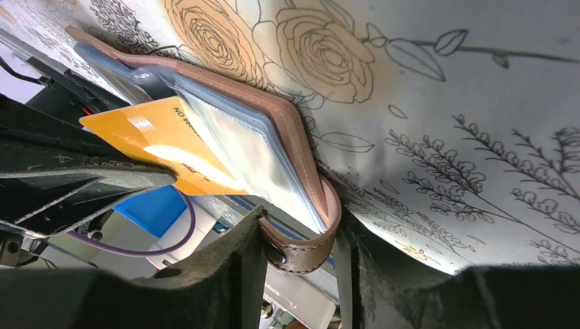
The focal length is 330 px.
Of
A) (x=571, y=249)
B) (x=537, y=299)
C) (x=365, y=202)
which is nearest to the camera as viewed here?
(x=537, y=299)

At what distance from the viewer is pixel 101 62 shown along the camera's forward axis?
163mm

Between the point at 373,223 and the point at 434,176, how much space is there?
0.06 metres

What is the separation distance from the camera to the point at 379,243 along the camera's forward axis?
0.309 feet

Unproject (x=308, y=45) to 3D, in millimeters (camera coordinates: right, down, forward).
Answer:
(4, -26, 74)

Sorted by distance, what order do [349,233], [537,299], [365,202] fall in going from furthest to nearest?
[365,202] → [349,233] → [537,299]

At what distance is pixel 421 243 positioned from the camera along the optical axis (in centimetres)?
12.3

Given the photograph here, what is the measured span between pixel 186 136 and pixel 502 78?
0.13 meters

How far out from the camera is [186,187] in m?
0.21

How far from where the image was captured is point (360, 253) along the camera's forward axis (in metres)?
0.09

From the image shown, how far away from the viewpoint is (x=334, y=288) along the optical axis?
431 mm

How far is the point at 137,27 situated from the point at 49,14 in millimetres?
121

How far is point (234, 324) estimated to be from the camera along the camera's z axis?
0.07 meters

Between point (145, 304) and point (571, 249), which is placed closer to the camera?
point (145, 304)

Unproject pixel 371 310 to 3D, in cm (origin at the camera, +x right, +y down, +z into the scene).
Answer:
(1.6, 2.9, 6.5)

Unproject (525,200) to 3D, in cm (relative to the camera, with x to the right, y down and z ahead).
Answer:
(5.0, 0.8, 6.8)

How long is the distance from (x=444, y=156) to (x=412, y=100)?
0.02 m

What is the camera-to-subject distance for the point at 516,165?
62 mm

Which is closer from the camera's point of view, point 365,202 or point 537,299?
point 537,299

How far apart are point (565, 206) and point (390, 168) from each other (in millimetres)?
41

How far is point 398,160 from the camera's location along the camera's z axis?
0.287ft

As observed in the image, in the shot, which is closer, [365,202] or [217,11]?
[217,11]

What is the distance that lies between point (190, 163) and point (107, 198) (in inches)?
2.31
